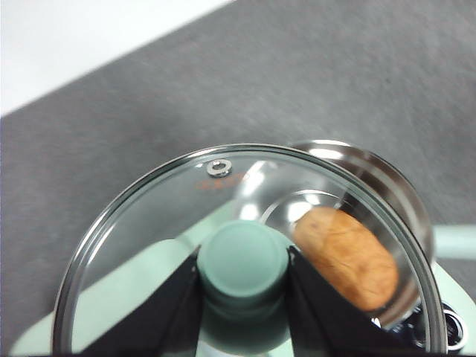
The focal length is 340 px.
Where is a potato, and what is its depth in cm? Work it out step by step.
Location: (347, 256)
Edges: (306, 213), (390, 298)
Size in the image = sqrt((390 - 306)^2 + (298 - 213)^2) = 120 px
Actual size: about 5.4 cm
Distance from the camera = focal length * actual size / size in the image = 340 * 5.4 / 120 = 15.3 cm
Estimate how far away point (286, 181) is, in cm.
17.8
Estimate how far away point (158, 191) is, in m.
0.18
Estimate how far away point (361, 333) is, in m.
0.07
